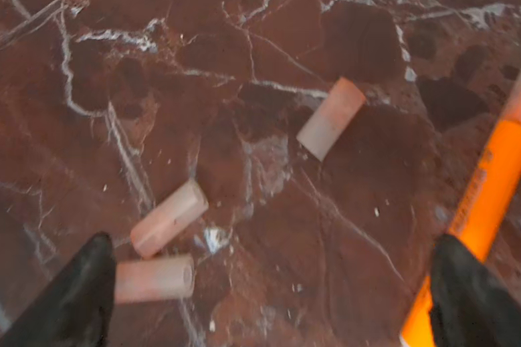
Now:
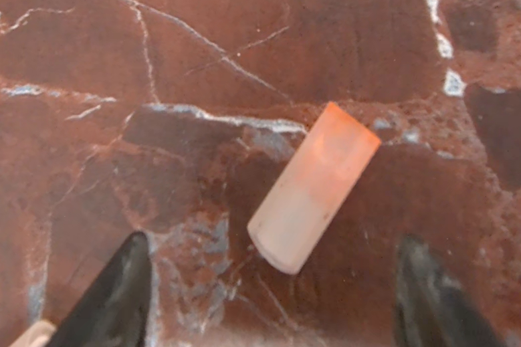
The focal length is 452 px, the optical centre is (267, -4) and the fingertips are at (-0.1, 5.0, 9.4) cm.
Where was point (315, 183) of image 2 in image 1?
[330, 114]
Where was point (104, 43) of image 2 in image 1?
[231, 50]
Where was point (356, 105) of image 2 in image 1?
[356, 83]
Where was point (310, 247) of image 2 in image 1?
[327, 147]
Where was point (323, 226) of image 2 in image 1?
[335, 137]
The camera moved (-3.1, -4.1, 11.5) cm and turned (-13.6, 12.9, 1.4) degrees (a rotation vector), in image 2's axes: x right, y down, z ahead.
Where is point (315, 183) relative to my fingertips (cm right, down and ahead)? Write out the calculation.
In image 1: (330, 114)
Lens distortion: small
Corrected for the turn = (330, 114) rotated by (13.6, -12.9, -1.4) degrees = (228, 3)
Shift in y = 3 - 183 = -180 px
Pixels from centre = 3 - (-4) = 7 px
Depth = (focal length * move down - pixels from centre * move ahead) / shift = (452 * (-4.1) - 7 * 11.5) / (-180) = (-1853.2 - 80.5) / (-180) = -1933.7 / (-180) = 10.7 cm
Right of the camera: about 1.2 cm
Down from the camera: about 4.2 cm
From the fingertips = (right, down, depth) - fingertips = (1.2, 4.2, 10.7) - (-0.1, 5.0, 9.4) = (1.3, -0.8, 1.3) cm
Is that point where the fingertips would close? no
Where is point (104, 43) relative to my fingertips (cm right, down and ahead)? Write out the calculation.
In image 1: (231, 50)
Lens distortion: small
Corrected for the turn = (231, 50) rotated by (13.6, -12.9, -1.4) degrees = (125, -56)
Shift in y = -56 - 43 = -99 px
Pixels from centre = -56 - (-4) = -52 px
Depth = (focal length * move down - pixels from centre * move ahead) / shift = (452 * (-4.1) - (-52) * 11.5) / (-99) = (-1853.2 - (-598)) / (-99) = -1255.2 / (-99) = 12.7 cm
Right of the camera = (x - centre x) * depth / focal length = (104 - 267) * 12.7 / 452 = -4.6 cm
Down from the camera = (y - centre y) * depth / focal length = (43 - (-4)) * 12.7 / 452 = 1.3 cm
From the fingertips = (right, down, depth) - fingertips = (-4.6, 1.3, 12.7) - (-0.1, 5.0, 9.4) = (-4.5, -3.7, 3.3) cm
Is that point where the fingertips would close? no
